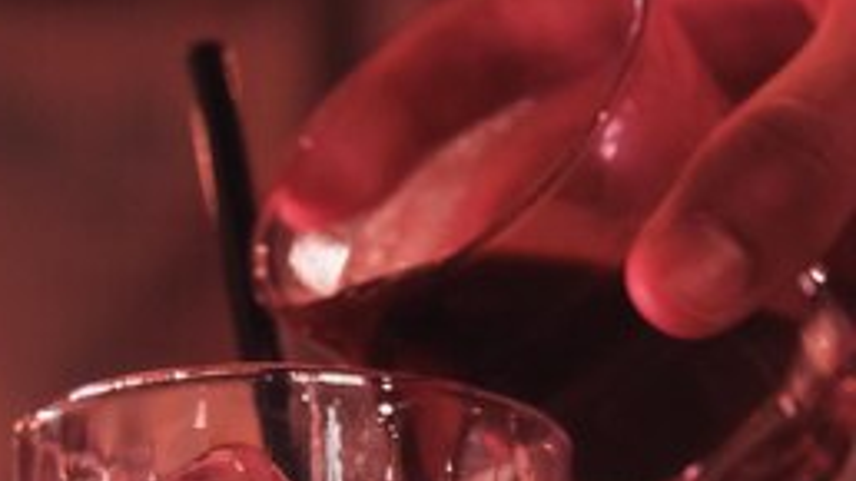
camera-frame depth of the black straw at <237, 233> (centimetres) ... 66.4
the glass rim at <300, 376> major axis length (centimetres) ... 7.1
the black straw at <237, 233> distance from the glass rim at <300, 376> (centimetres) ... 10.0
